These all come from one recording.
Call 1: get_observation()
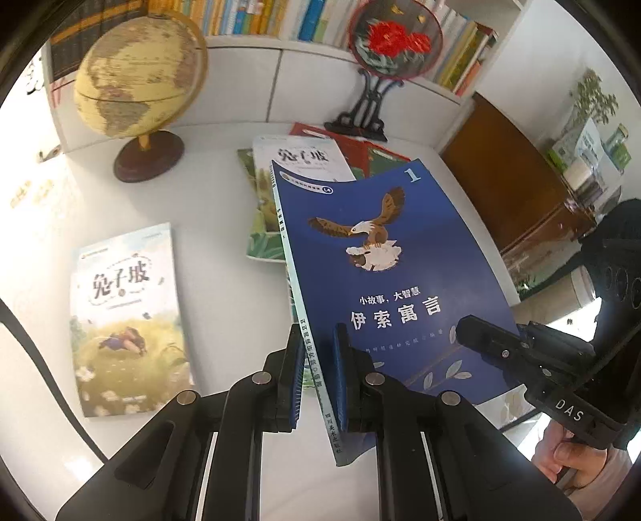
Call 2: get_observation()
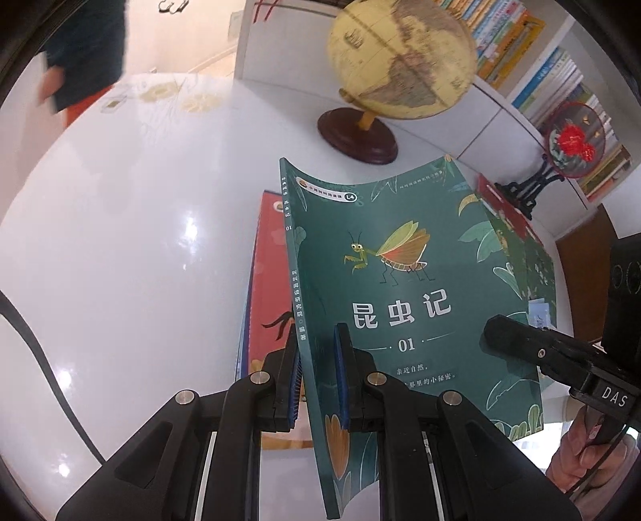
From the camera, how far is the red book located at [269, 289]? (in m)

0.193 m

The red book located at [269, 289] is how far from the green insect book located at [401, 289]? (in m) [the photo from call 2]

0.101 m

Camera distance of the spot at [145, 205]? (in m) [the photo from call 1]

0.288 m

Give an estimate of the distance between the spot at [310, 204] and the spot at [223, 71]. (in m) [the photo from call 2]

0.459 m

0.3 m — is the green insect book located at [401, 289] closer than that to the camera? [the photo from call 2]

yes

